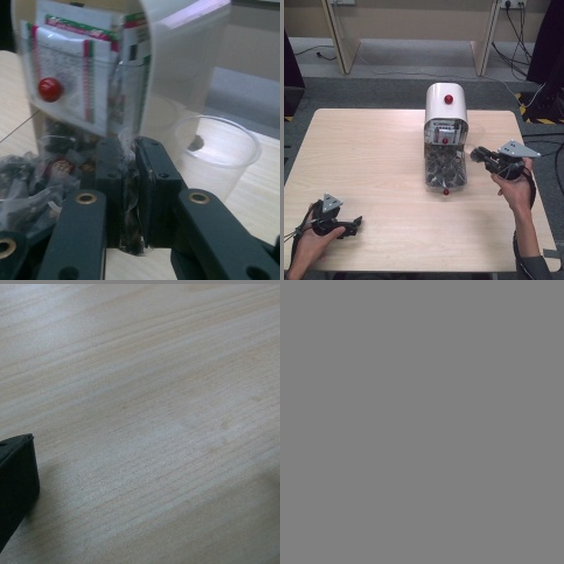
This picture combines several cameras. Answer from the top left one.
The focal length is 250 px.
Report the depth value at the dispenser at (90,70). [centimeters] Maybe 15.7 centimeters.
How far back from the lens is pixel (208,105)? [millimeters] Maybe 1740 millimeters.
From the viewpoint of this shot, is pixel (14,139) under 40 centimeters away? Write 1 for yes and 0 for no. 1
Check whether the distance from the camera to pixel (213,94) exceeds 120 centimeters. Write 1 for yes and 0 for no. 1
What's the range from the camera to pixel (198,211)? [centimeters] Its depth is about 6.8 centimeters.
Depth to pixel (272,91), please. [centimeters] It's 199.5 centimeters away.
